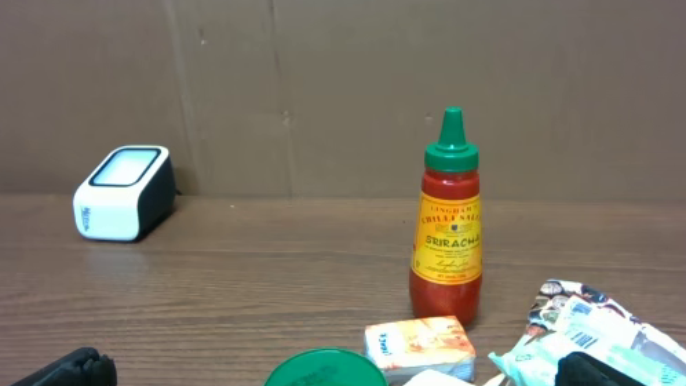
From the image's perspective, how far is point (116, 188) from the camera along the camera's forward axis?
1.780ft

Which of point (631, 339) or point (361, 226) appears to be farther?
point (361, 226)

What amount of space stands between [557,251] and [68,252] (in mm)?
567

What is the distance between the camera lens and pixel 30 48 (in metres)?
0.64

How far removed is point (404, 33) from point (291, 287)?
13.02 inches

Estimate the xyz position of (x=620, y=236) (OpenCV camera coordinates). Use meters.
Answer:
(0.314, 0.049, 0.500)

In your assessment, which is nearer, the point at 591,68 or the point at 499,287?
the point at 499,287

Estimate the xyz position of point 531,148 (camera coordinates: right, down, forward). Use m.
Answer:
(0.242, -0.057, 0.576)

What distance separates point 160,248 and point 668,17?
637mm

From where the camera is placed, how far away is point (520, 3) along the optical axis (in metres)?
0.52

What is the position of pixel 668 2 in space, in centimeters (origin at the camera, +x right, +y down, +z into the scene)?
(35.7, -20.9, 49.2)

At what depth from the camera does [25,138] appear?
699 millimetres

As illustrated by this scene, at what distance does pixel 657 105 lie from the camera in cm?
53.2

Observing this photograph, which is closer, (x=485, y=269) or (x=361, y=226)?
(x=485, y=269)

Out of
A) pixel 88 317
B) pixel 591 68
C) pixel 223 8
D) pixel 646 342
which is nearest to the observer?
pixel 646 342

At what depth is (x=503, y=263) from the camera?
18.26 inches

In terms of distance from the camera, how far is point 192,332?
1.273 feet

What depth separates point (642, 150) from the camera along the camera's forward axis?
555 mm

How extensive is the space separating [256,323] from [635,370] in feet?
0.94

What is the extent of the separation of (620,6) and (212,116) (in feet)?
1.70

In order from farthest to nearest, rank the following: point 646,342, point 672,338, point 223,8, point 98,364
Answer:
point 223,8 > point 672,338 > point 646,342 > point 98,364

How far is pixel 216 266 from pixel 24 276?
0.713 feet

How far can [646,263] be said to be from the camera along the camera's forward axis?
1.470 feet
